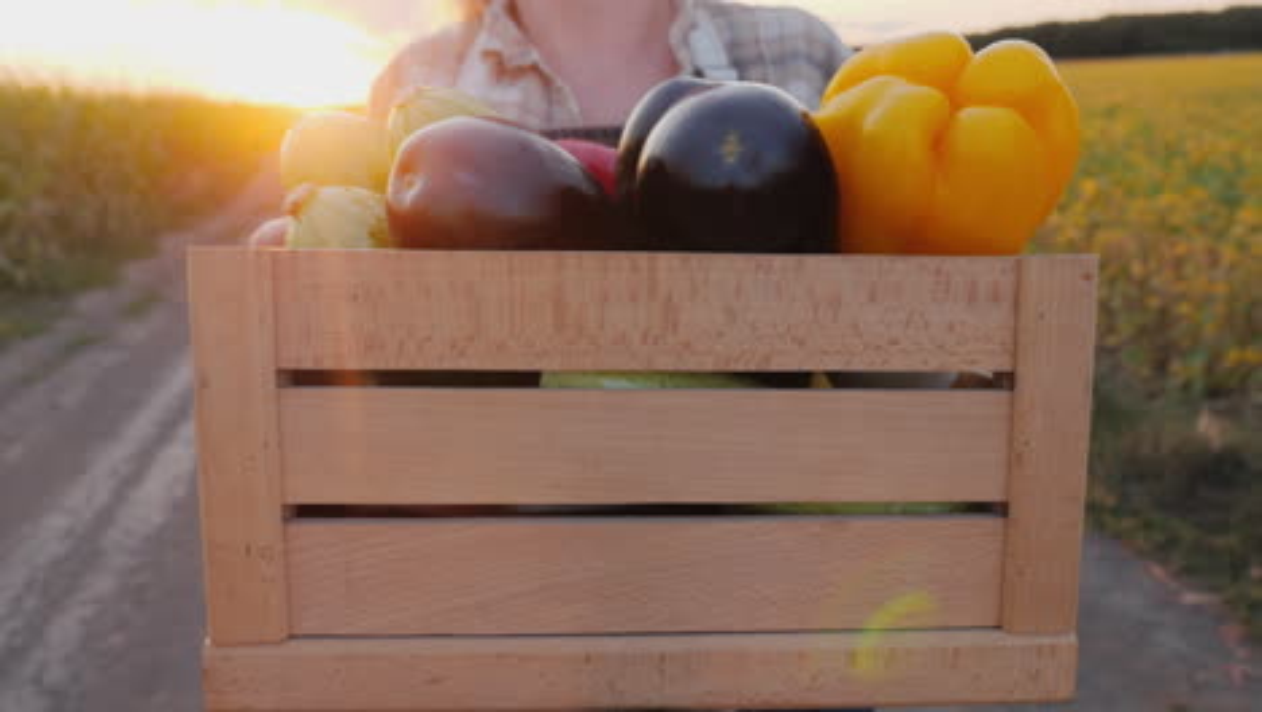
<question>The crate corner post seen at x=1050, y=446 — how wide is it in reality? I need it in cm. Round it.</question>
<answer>roughly 3 cm</answer>
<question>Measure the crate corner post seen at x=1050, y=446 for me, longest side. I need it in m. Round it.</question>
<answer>About 0.16 m, I think.</answer>
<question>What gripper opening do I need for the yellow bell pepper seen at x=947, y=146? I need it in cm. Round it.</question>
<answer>Around 9 cm, I'd say.</answer>
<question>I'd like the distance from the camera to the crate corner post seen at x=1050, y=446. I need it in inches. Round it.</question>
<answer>Its depth is about 26 in.</answer>
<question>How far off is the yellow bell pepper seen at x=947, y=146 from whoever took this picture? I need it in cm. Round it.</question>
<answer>Somewhere near 68 cm.</answer>
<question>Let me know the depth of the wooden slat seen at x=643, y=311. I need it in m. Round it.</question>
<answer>About 0.65 m.</answer>
